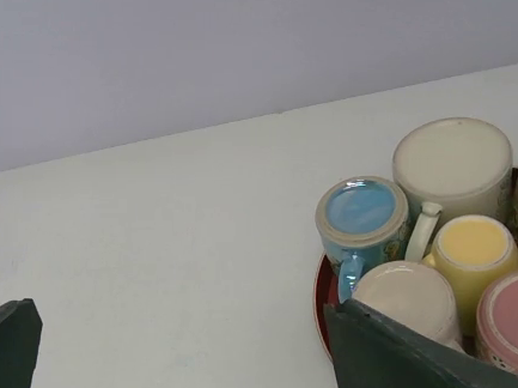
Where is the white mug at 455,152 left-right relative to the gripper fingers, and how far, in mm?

Right: 250 mm

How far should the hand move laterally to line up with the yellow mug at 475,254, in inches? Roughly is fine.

Right: 9 in

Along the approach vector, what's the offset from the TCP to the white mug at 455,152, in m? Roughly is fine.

0.29 m

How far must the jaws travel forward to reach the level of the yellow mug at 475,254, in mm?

182 mm

